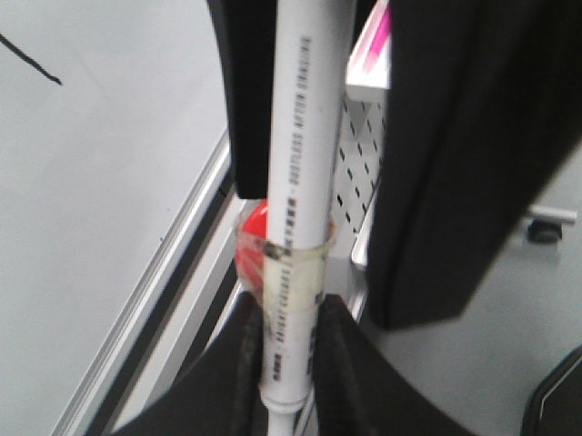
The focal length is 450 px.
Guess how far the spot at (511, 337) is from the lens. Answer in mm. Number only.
1006
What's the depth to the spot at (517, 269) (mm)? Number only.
1096
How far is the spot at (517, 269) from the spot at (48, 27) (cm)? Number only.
113.5
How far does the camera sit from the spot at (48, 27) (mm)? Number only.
204
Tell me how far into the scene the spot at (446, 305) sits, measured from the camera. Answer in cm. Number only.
7.4
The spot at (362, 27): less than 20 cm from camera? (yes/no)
yes
